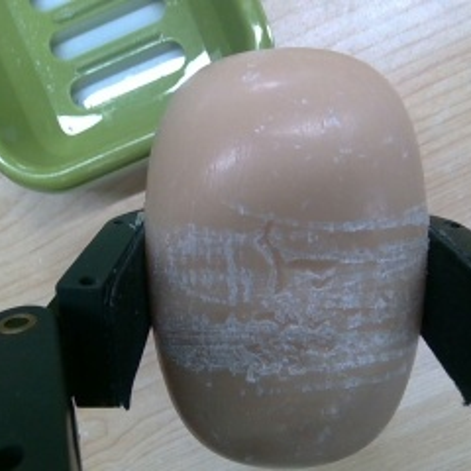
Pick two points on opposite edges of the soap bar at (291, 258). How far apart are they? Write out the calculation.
Real size ≈ 5.2 cm
Opposite edges: (148, 258), (424, 258)
Size in the image = 424 - 148 = 276 px
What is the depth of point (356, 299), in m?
0.074
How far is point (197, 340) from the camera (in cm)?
7.7
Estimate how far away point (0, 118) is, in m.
0.131
